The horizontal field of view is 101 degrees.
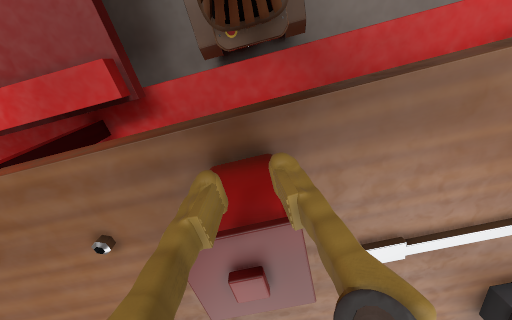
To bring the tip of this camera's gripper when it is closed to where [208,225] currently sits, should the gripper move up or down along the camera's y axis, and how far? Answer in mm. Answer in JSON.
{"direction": "down", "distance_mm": 19}

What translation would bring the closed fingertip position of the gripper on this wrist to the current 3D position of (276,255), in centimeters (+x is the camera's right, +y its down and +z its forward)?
(2.1, 5.9, 2.8)

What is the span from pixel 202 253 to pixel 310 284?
95 millimetres

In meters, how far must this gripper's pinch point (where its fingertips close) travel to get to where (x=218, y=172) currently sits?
0.13

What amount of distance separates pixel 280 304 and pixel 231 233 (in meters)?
0.09

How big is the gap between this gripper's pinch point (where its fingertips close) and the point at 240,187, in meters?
0.08

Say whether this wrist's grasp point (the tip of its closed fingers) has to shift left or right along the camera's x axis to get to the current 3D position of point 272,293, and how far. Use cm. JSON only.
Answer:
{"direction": "right", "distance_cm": 2.0}

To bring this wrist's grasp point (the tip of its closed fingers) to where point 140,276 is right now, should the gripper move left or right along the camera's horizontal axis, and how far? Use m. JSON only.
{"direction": "left", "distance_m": 0.037}

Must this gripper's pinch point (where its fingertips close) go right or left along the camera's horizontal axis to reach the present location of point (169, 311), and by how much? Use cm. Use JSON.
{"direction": "left", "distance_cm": 2.5}

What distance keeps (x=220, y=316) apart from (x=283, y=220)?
0.12 meters

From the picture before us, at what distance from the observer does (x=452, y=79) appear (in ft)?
0.80

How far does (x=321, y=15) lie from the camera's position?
3.188 feet

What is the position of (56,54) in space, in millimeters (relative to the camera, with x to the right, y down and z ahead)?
(-647, -342, 688)

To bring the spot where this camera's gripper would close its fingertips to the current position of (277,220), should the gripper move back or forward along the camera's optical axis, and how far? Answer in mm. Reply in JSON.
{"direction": "forward", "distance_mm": 19}

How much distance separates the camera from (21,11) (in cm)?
63.6

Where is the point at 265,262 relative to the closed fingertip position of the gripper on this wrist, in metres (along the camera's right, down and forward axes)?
(0.013, 0.066, 0.030)

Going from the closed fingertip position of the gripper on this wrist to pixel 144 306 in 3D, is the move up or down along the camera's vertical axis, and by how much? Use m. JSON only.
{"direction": "down", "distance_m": 0.032}

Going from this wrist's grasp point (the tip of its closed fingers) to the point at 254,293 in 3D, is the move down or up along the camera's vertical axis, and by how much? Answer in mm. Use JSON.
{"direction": "down", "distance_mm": 90}

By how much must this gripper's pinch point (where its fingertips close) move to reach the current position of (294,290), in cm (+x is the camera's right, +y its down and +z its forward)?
(3.8, 9.8, 4.7)

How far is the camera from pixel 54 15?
25.31 inches
